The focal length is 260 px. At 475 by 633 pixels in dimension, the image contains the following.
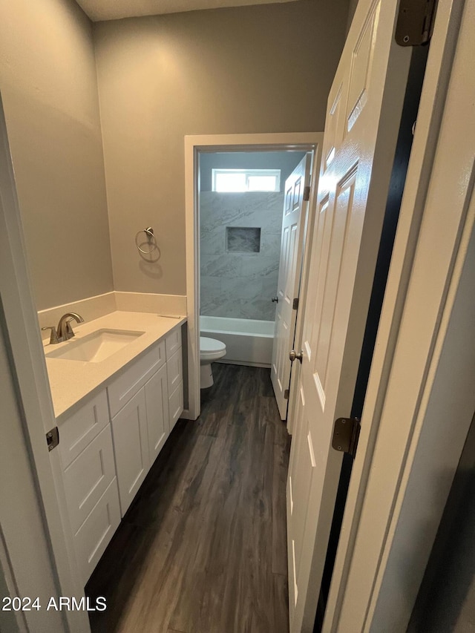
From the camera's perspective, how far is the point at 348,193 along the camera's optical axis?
64cm

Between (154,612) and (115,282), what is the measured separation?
6.12 ft

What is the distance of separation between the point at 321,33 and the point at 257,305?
2.68 m

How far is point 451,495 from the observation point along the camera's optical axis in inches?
16.9

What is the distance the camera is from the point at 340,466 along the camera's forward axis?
24.6 inches

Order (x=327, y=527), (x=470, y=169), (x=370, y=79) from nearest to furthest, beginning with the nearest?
(x=470, y=169) → (x=370, y=79) → (x=327, y=527)

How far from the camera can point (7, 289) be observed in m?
0.51

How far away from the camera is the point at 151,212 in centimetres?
188

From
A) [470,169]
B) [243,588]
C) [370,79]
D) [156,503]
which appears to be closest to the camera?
[470,169]

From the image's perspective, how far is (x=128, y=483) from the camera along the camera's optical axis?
1.32 meters

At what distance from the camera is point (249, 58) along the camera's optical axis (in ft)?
5.11

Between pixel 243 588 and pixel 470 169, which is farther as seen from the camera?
pixel 243 588

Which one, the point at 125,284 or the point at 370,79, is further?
the point at 125,284

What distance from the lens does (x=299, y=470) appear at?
1.08 metres

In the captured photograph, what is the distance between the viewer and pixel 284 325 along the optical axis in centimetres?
222

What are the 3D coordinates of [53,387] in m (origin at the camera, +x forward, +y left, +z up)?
(0.98, 0.69, -0.27)

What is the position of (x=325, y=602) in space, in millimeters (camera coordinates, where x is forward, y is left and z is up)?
(911, -304, -989)

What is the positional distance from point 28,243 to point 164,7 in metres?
1.56

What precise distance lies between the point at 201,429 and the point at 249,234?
8.33 ft

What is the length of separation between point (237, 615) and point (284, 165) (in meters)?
3.91

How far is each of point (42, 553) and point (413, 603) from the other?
824 mm

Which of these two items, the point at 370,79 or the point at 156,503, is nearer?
the point at 370,79

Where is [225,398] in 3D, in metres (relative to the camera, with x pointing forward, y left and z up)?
(2.53, 0.11, -0.79)
